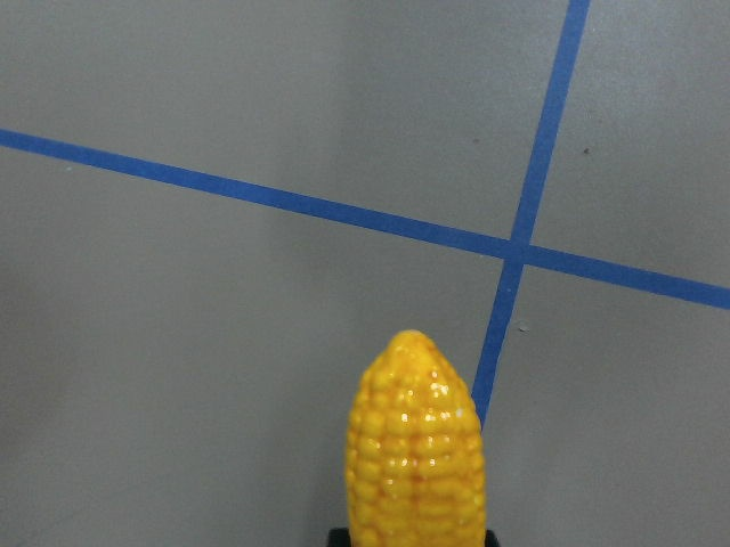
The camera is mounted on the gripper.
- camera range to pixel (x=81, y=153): 0.312 meters
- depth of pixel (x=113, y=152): 0.308 meters
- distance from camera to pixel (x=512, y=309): 0.271 meters
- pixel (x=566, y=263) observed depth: 0.268 meters
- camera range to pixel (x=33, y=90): 0.317 meters
